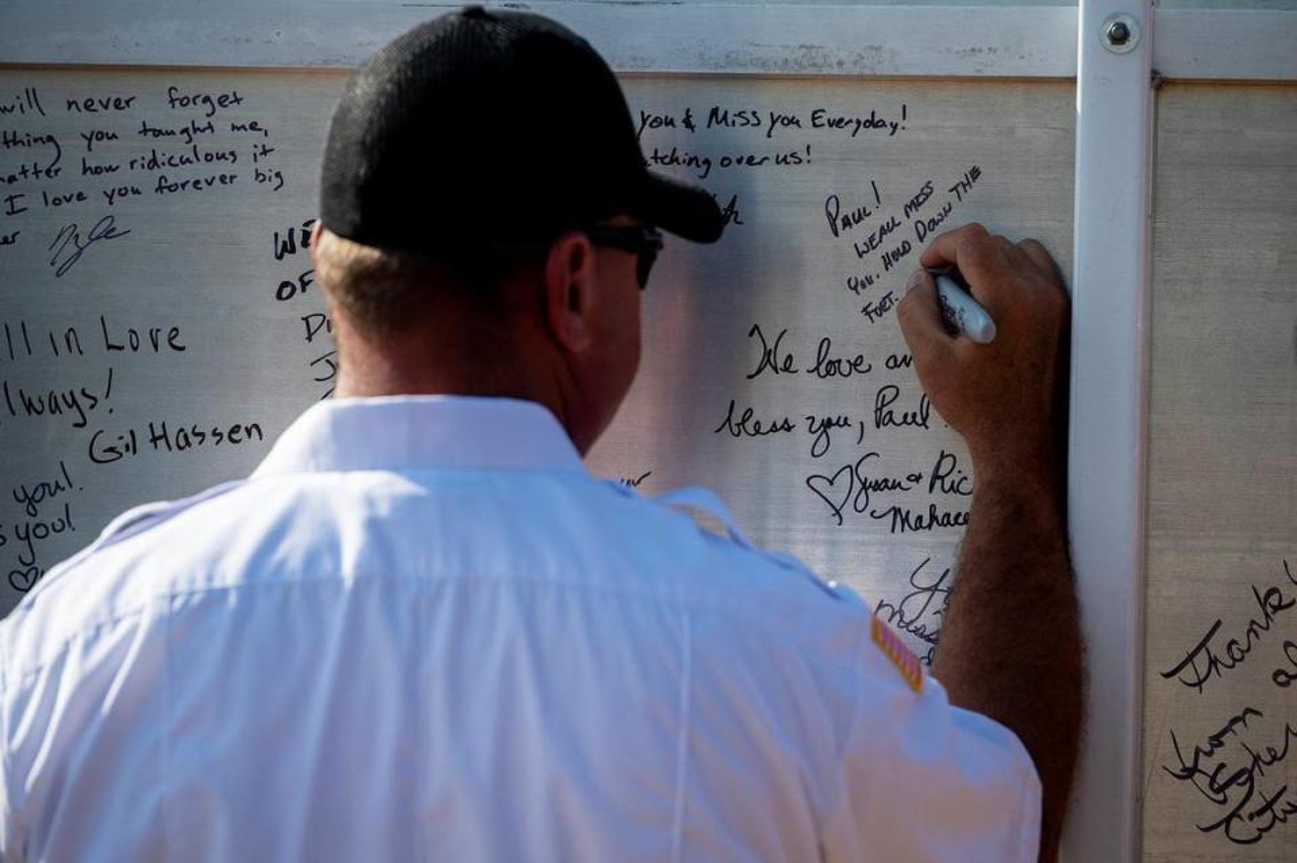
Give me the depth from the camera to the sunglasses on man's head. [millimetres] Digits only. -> 1238
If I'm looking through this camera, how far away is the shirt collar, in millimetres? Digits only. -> 1155
